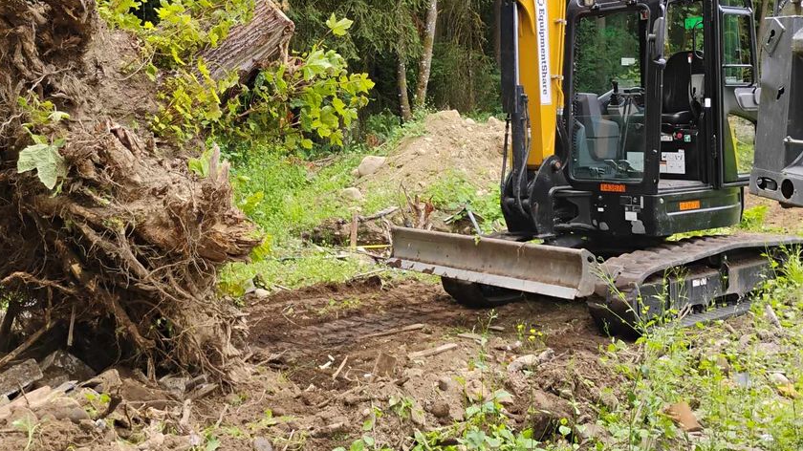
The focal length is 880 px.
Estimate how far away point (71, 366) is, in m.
4.95
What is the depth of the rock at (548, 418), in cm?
478.5
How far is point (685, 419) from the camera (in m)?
4.54
